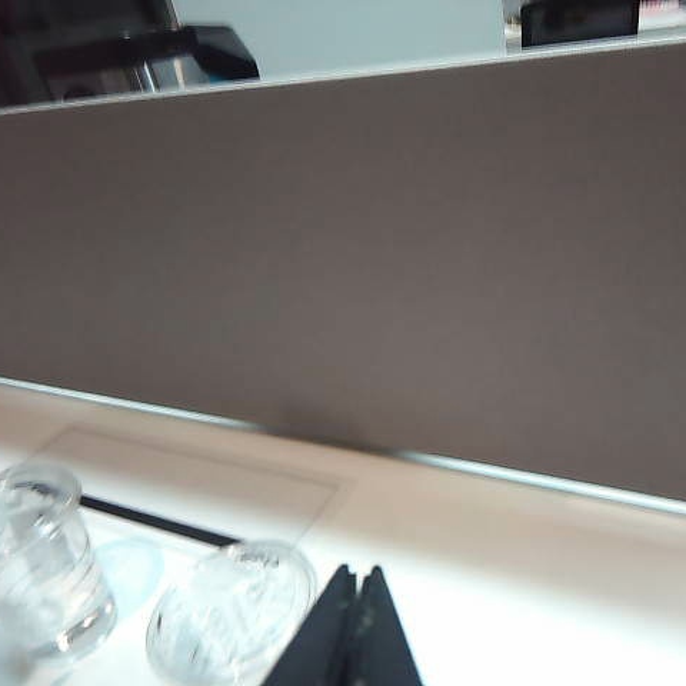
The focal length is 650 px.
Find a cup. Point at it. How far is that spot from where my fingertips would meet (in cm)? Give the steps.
Where the fingertips would meet: pixel (363, 594), depth ≈ 9.6 cm
Cup: pixel (30, 568), depth ≈ 43.7 cm
Ahead = object depth - fingertip depth = 43.7 - 9.6 = 34.1 cm
Right of the fingertips ≈ -25.5 cm
Down from the fingertips ≈ 11.5 cm
Distance = √(ahead² + right² + down²) = √(34.1² + (-25.5)² + 11.5²) = 44.1 cm
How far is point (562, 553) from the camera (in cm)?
49.8
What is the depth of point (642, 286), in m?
0.418
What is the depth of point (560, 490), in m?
0.556
